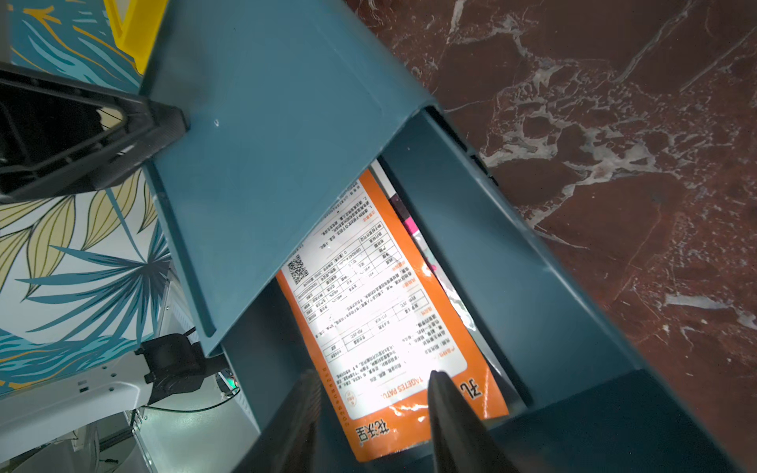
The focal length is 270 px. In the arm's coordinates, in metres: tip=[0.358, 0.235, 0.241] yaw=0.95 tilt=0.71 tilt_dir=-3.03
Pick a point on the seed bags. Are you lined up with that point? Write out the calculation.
Seed bags: pixel (381, 311)
Spot straight below the gripper: (433, 329)
Gap right in the image ≈ -0.035 m
Gap up in the image ≈ 0.006 m
Image right, in the arm's axes = (cos(yaw), sin(yaw)) = (cos(0.95), sin(0.95)) = (0.582, 0.813)
Image up, in the arm's axes = (-sin(yaw), cos(yaw)) = (-0.813, 0.582)
Move = gap right * image right + gap up * image up = -0.035 * (0.582, 0.813) + 0.006 * (-0.813, 0.582) = (-0.025, -0.025) m
Goal = tip + move = (0.358, 0.235) + (-0.025, -0.025) = (0.333, 0.210) m
Distance to move = sqrt((-0.025)^2 + (-0.025)^2) = 0.035 m
Lined up (within 0.02 m)? 0.035 >= 0.02, so no
